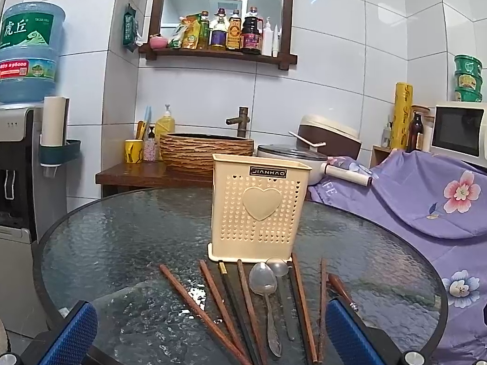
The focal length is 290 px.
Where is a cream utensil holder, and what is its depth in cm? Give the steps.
Pixel: (257, 194)
Edge pixels: (212, 207), (301, 212)
Size in pixels = sqrt((301 - 212)**2 + (212 - 207)**2) = 89 px
True size ~ 13.2 cm
Distance = focal length * true size / size in pixels = 290 * 13.2 / 89 = 43.0 cm
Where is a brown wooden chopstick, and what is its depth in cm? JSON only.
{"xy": [296, 268], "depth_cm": 41.8}
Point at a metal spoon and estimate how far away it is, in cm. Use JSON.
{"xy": [262, 283], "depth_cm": 36.0}
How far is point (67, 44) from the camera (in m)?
0.89
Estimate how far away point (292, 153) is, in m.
0.98
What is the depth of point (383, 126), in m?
1.32
